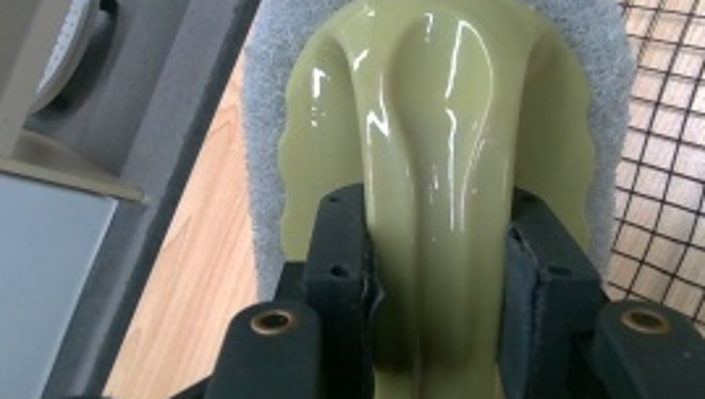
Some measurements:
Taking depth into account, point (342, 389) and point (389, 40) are 0.051 m apart.
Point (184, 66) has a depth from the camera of 1.443 m.
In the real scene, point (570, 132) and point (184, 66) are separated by 1.454 m, point to point.
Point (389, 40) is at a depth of 0.087 m.
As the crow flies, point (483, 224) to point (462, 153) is 0.011 m.
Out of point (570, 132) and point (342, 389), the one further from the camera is point (570, 132).
